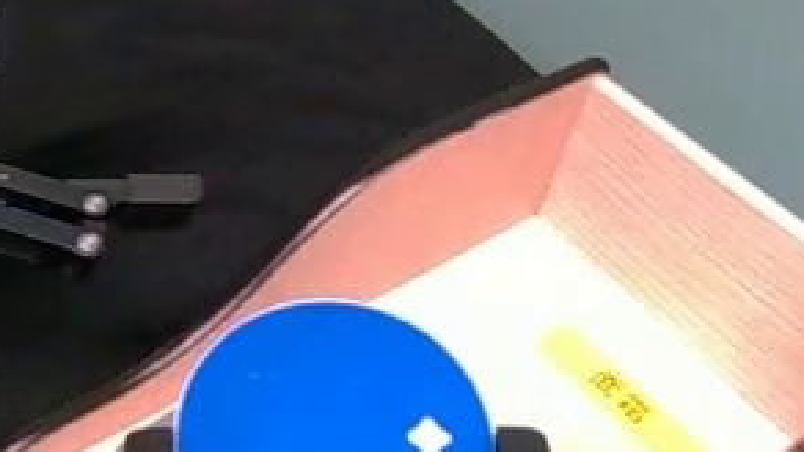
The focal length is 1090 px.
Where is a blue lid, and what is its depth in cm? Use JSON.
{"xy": [331, 431], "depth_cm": 15.4}
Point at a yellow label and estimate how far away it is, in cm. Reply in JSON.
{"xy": [571, 348], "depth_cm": 29.1}
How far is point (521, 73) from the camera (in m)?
0.542
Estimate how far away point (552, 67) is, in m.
0.542
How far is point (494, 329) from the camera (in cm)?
29.2
